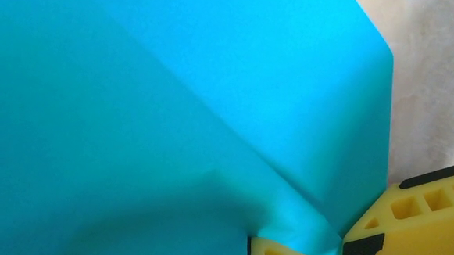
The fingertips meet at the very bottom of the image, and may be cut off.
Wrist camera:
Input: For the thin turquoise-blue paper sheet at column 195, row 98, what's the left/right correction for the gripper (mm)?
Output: Something like 12 mm to the left.
